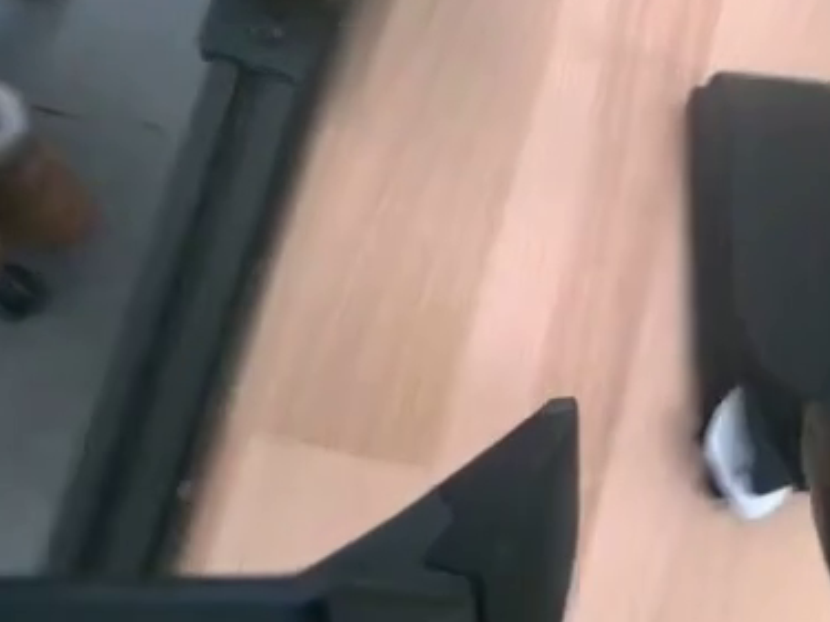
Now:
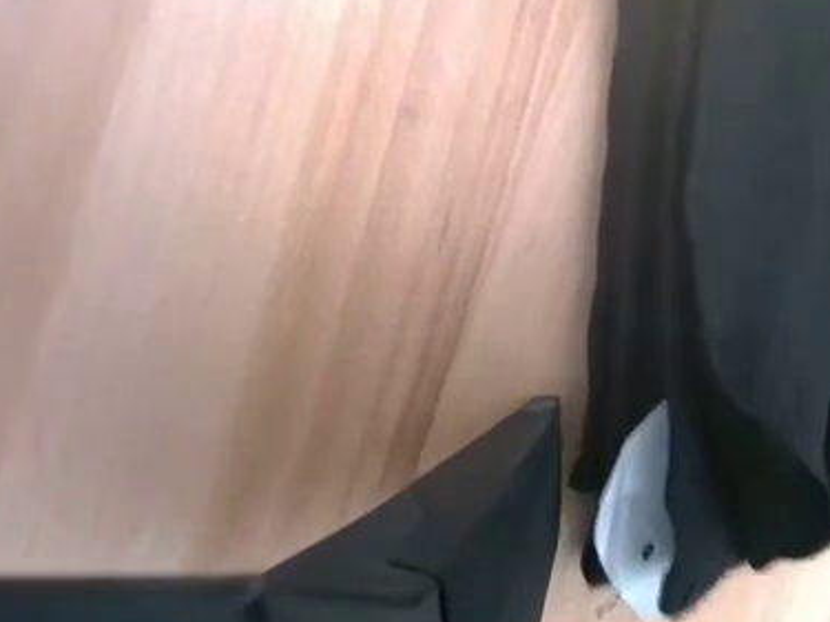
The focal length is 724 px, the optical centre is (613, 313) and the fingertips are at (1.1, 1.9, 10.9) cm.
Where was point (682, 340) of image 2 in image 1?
[742, 353]
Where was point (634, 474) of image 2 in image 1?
[728, 427]
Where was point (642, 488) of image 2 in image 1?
[734, 434]
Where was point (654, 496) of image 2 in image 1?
[735, 442]
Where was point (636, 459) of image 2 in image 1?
[728, 418]
